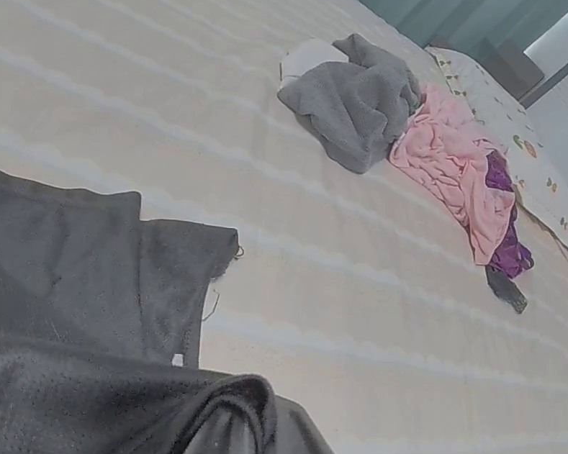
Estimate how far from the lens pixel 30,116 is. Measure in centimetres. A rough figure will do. The z-distance from the camera to pixel 30,116 is 23cm.
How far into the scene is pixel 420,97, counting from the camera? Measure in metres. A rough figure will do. Pixel 420,97 appears at a camera distance of 0.48m.
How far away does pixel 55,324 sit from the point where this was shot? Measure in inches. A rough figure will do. The range from the camera to pixel 55,324 is 6in.
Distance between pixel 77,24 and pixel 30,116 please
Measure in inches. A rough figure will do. The 3D distance between pixel 77,24 and pixel 30,116 comes to 5in.
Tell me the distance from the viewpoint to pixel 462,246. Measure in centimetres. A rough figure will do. Seen from the camera, pixel 462,246 lies at a depth of 51cm.
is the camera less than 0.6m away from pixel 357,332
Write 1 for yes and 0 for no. 1
